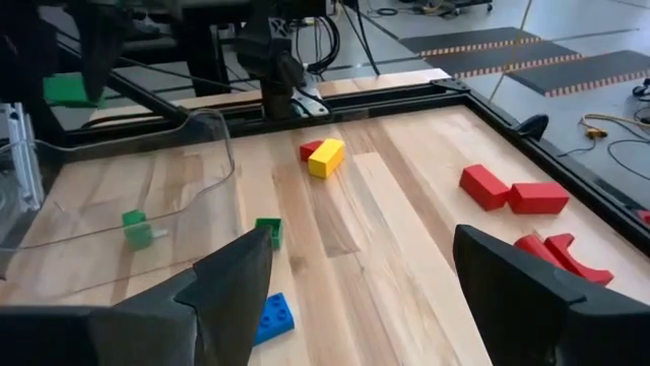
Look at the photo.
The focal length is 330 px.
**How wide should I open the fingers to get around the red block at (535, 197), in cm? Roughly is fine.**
4

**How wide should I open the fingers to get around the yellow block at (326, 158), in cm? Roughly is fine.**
4

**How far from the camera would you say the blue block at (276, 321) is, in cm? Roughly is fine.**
31

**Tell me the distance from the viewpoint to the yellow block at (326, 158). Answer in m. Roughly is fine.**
0.49

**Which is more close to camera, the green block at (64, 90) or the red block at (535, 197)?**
green block

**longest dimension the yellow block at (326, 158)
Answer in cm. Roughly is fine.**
7

